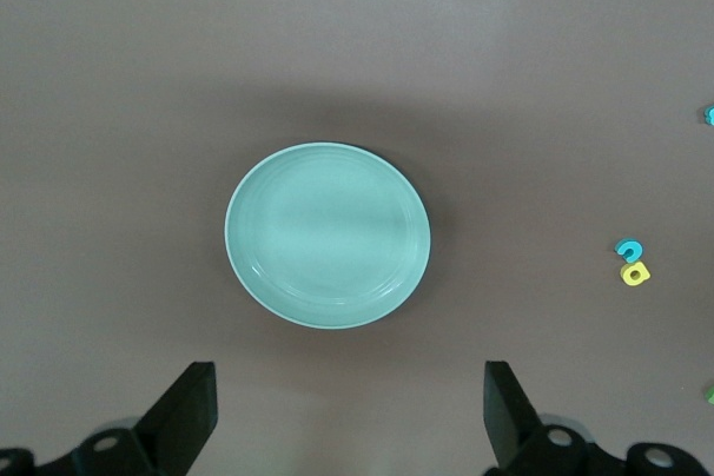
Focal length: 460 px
My hand camera: how far up or down to the green plate at pixel (328,225) from my aim, in mm? No need to be exact. Digits only. Positive means down.
Answer:
-10
What side-to-side motion aligns the claw with the green plate at pixel (328,225), in mm? No need to be exact. Digits only. Positive means left.
Answer:
42
How much does the wrist need to advance for the fingertips to be even with the green plate at pixel (328,225), in mm? No need to be exact. Digits only.
Answer:
293
